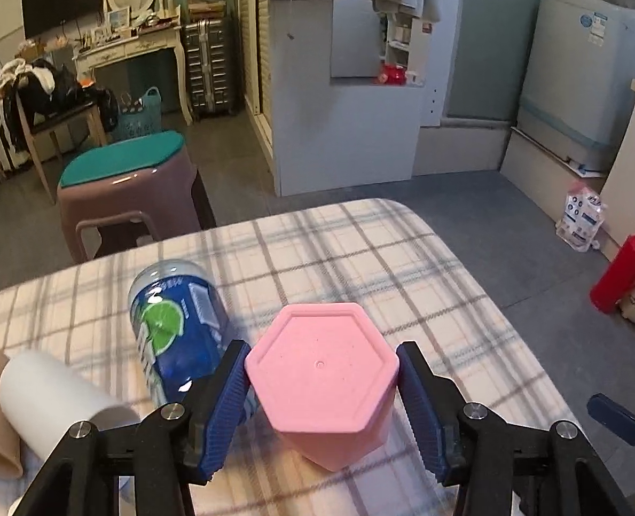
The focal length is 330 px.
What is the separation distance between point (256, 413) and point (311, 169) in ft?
3.784

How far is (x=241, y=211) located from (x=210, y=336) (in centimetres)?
114.5

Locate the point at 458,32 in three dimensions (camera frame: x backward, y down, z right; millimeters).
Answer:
(-1029, -931, 574)

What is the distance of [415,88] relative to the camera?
112.2 centimetres

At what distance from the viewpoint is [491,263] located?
1.042m

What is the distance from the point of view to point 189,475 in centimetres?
5.7

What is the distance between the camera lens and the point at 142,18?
1511 millimetres

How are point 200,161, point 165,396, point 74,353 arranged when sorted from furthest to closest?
point 200,161, point 74,353, point 165,396

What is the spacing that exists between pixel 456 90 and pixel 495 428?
1.513m

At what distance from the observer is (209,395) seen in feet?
0.260

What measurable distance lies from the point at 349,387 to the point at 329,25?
1.122 meters

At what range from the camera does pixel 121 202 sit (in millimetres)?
558

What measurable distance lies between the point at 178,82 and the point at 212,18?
18.88 inches

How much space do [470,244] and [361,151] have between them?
21.90 inches

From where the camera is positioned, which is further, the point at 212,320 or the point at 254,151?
the point at 254,151

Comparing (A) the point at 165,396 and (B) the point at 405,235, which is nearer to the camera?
(A) the point at 165,396

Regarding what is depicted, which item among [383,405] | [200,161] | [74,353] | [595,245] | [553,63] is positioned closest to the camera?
[383,405]

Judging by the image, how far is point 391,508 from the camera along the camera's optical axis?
0.154m

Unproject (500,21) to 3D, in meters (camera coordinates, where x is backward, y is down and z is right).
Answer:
(-0.995, -1.048, 0.794)

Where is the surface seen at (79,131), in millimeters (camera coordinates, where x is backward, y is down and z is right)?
(-1785, -923, -1720)

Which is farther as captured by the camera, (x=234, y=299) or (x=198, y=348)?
(x=234, y=299)

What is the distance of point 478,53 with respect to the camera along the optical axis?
1.105 m

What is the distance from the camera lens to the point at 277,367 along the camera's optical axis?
0.316ft
